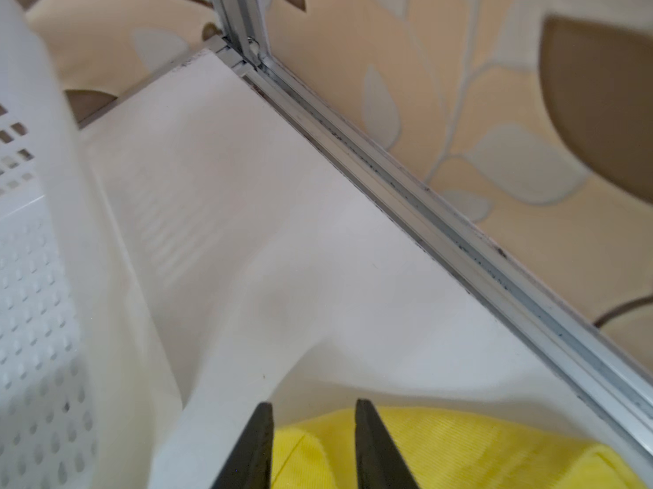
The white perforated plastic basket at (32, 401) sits 191 millimeters from the gripper's fingertips.
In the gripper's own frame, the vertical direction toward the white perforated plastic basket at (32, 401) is down.
